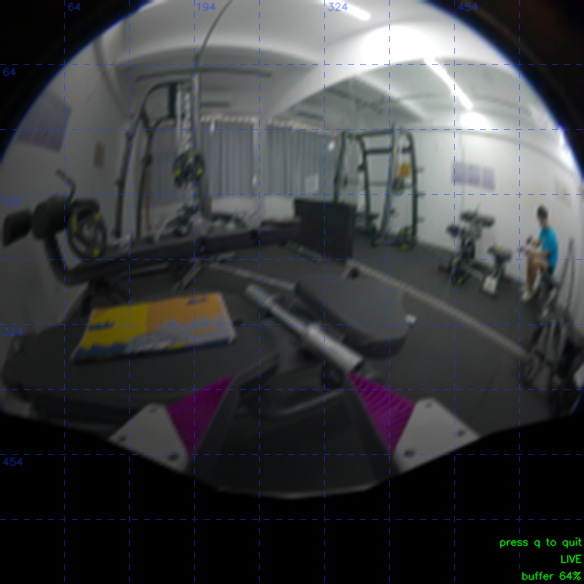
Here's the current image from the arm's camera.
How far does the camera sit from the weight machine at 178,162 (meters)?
1.77
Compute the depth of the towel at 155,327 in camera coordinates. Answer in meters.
0.39
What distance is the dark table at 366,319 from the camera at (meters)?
0.49
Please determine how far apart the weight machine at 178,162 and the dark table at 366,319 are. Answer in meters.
2.24
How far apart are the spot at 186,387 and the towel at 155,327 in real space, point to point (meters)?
0.18
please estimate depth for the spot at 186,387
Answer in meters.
0.28
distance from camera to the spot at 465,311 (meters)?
1.55
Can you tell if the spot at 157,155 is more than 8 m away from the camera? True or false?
False.
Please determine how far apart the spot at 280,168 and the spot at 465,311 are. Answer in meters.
4.75
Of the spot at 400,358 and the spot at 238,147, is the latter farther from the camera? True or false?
True.
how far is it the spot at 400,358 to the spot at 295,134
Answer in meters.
5.37
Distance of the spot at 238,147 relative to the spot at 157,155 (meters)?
1.77
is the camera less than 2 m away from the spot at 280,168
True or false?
False.
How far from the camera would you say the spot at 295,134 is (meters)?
4.52
